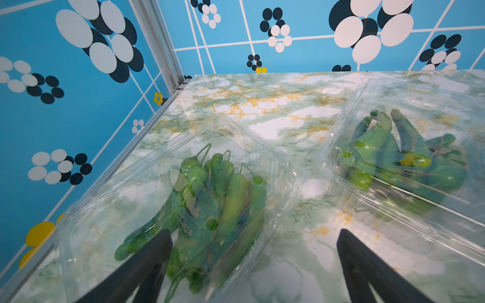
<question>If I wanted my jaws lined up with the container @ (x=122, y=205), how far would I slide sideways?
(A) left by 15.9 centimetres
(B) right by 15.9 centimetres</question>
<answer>A</answer>
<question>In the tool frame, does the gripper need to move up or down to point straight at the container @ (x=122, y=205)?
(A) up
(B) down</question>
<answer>B</answer>
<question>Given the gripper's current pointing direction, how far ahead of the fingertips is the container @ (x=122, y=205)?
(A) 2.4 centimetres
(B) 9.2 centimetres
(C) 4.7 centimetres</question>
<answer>B</answer>
